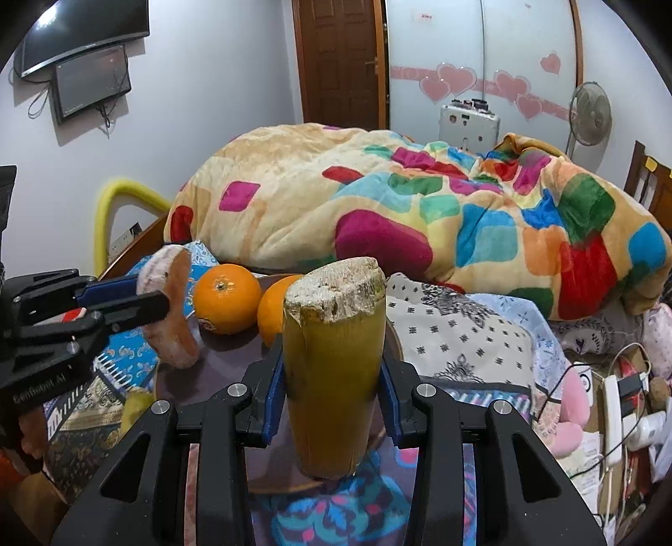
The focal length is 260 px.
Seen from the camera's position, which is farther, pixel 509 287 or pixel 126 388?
pixel 509 287

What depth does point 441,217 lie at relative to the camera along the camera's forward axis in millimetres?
411

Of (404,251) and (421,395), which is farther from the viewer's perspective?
(404,251)

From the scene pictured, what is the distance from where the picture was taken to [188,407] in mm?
70

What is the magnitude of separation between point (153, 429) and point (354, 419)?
0.239 ft

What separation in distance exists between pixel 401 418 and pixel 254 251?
43.2 centimetres

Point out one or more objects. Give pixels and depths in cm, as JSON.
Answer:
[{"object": "smooth yellow-green stalk", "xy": [332, 366], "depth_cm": 7.9}]

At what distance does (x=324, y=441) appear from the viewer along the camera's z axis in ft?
0.308

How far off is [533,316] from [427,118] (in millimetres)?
1756

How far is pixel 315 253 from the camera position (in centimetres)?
41.8

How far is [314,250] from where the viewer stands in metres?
0.417

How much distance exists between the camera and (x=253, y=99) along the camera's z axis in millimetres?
1700

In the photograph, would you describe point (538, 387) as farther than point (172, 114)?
No

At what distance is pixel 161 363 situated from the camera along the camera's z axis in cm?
17.8

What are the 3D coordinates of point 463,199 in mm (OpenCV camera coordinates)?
(260, -153, 435)

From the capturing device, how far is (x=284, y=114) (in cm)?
220.9

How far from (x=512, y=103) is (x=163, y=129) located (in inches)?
87.71

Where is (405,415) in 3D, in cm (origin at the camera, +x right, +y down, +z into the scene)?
(2.3, 4.2, 6.9)
